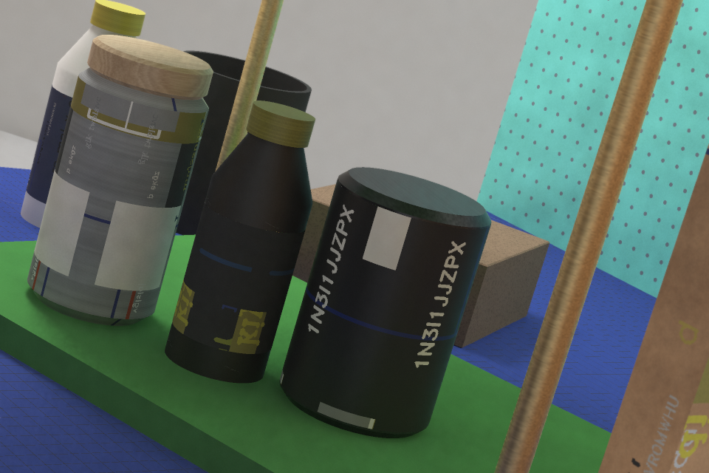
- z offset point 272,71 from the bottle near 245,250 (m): 0.363
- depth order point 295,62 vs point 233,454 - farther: point 295,62
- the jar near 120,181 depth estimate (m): 0.854
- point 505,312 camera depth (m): 1.135
